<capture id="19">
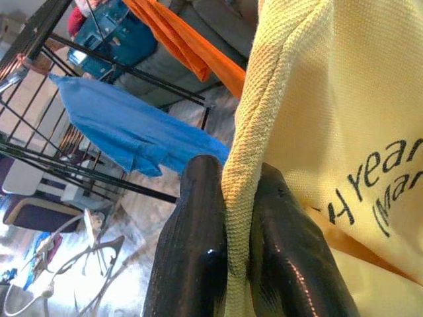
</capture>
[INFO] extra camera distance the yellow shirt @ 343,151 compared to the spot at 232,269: 5 centimetres
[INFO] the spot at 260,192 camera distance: 7 centimetres
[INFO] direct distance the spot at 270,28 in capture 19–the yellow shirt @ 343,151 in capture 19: 7 centimetres
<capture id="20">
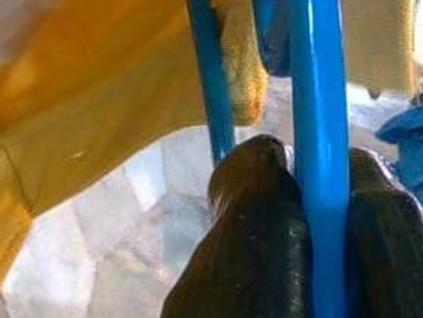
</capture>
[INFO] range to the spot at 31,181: 24 centimetres
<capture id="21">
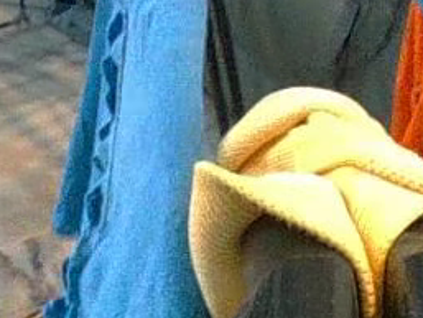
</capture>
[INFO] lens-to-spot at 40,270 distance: 100 centimetres
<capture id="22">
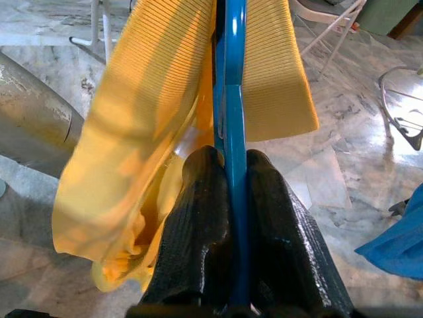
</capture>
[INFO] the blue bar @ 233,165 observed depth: 7 centimetres
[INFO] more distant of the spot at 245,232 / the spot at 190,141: the spot at 190,141
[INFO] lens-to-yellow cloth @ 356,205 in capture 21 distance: 9 centimetres
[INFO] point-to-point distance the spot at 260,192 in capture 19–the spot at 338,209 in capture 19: 7 centimetres
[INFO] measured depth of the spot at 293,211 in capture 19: 6 centimetres
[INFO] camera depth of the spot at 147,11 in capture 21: 21 centimetres
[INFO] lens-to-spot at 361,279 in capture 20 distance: 6 centimetres
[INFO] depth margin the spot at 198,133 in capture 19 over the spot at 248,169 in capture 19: 84 centimetres
